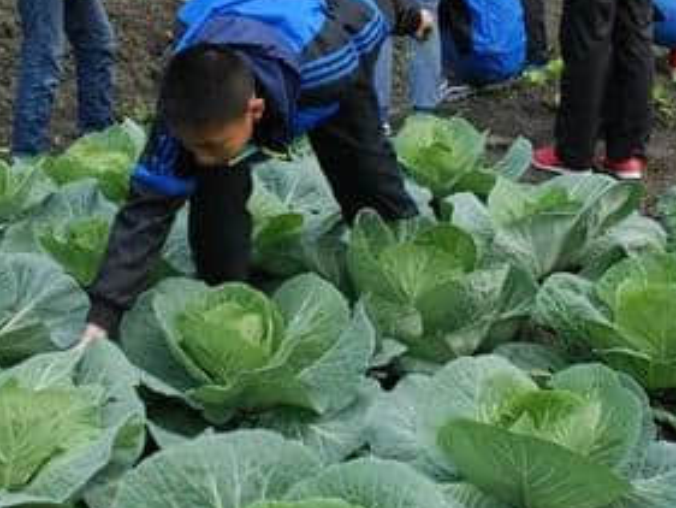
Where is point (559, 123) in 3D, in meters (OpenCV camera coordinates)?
(0.83, -0.49, 4.63)

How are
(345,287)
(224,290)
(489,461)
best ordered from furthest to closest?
(345,287) → (224,290) → (489,461)

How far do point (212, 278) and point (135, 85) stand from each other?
12.6 ft

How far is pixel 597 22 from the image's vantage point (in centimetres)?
440

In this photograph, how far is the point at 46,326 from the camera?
9.07 feet

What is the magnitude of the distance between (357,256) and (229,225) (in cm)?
30

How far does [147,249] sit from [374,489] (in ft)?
3.25

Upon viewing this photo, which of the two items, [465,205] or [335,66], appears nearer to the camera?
[335,66]

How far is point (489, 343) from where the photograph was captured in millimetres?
2973

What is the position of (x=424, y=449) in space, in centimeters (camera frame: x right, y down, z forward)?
(16, 36, 235)

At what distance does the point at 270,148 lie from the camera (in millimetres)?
2773

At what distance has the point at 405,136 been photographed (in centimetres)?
375

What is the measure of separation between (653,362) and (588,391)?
0.41 metres

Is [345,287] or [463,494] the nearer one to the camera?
[463,494]

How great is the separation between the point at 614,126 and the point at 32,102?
2270 millimetres

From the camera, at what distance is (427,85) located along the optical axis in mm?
5061

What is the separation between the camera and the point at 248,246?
9.50 feet

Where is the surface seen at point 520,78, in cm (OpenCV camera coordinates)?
(91, -88, 611)

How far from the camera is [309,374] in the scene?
2473 millimetres

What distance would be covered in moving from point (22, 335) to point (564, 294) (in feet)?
4.01

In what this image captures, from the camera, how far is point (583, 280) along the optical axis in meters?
2.97

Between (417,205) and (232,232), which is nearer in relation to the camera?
(232,232)

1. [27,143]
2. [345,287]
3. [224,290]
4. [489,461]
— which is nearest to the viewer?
[489,461]
